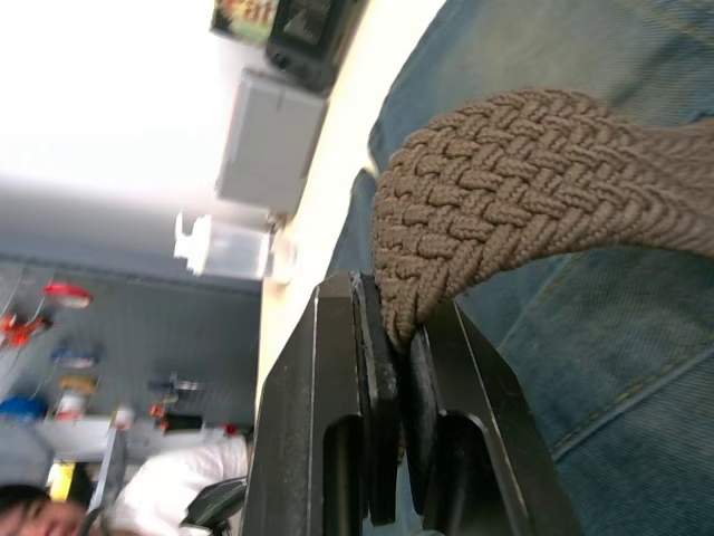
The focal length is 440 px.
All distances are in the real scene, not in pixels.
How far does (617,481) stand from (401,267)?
12.8 centimetres

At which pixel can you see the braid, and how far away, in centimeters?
(524, 180), 6.9 centimeters

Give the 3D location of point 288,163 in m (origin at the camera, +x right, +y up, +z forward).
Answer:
(-0.104, 0.147, 0.657)

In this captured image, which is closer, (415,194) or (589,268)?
(415,194)

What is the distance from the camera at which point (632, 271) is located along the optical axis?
0.480 feet

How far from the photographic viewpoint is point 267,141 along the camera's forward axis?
63.5 centimetres

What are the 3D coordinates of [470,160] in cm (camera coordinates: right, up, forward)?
(1.8, 1.7, 7.2)

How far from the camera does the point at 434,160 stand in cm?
7.3

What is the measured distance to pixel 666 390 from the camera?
0.431 ft

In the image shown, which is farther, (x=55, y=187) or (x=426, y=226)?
(x=55, y=187)

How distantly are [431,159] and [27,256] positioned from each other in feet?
3.468

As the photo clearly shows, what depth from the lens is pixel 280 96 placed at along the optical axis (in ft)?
2.001

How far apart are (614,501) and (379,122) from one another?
0.320 metres

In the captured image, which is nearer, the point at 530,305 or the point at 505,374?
the point at 505,374

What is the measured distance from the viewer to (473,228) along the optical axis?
0.221 ft

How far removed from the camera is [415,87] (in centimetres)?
33.4

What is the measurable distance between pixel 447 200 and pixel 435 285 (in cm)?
1.4

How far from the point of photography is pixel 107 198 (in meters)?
0.878
